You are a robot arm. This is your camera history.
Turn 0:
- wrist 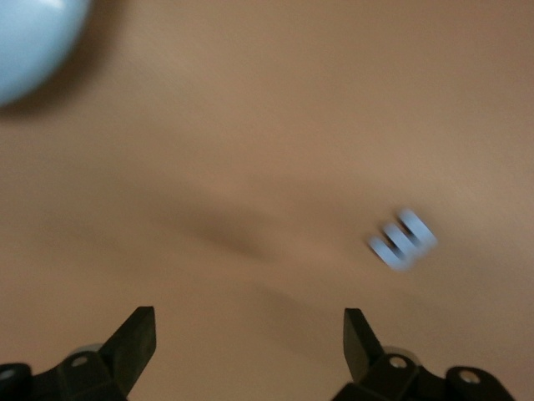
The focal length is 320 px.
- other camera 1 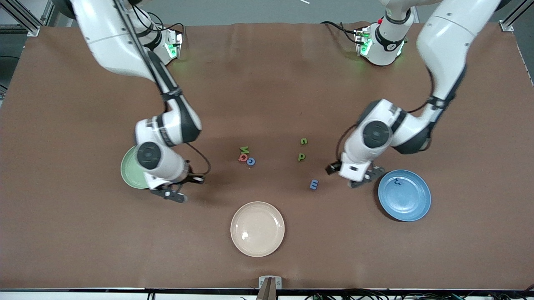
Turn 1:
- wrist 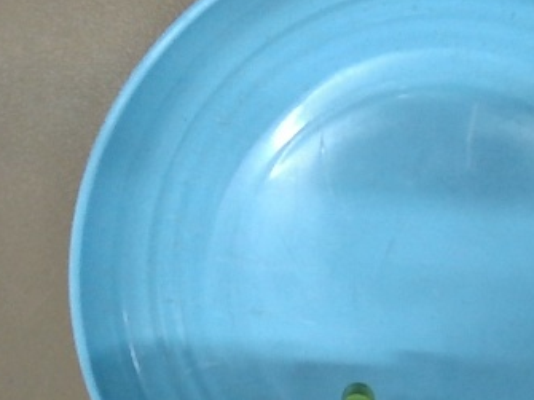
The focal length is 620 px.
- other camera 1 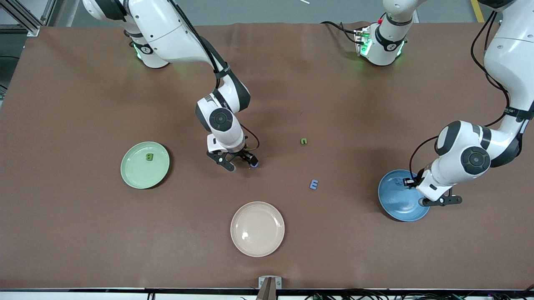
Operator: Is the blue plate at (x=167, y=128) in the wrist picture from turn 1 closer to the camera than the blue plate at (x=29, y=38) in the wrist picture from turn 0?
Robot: yes
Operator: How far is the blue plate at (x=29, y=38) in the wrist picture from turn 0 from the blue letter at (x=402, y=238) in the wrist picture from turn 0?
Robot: approx. 27.3 cm
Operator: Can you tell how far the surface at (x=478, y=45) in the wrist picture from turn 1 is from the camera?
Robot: approx. 16.4 cm
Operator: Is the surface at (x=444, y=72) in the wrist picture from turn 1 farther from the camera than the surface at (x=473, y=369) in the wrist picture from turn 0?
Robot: yes
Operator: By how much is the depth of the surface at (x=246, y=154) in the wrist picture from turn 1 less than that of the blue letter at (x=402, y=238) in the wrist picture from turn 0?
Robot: 3.8 cm
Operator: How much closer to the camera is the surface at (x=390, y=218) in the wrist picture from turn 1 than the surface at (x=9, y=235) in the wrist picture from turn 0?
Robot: 5.8 cm
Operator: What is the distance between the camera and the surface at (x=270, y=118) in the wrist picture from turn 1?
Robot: approx. 17.8 cm
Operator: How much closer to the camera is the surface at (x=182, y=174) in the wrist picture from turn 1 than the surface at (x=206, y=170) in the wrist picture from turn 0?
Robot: 3.9 cm
